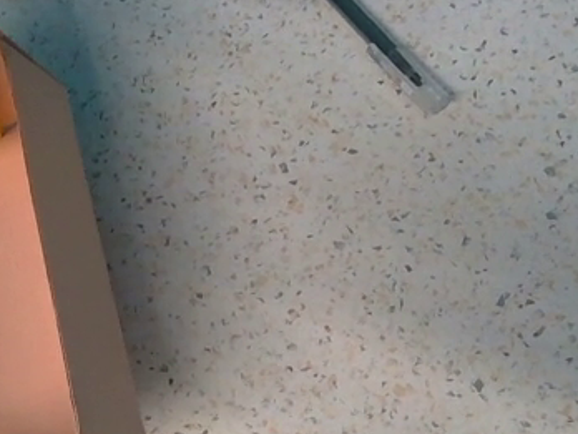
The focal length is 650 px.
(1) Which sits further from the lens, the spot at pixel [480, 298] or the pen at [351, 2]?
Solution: the pen at [351, 2]
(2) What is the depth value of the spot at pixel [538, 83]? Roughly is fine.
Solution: 26 cm
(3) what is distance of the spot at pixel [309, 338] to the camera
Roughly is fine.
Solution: 24 cm
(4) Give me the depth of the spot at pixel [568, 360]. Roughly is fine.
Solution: 23 cm
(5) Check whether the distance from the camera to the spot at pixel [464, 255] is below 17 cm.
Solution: no
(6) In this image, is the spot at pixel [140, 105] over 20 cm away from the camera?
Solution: yes
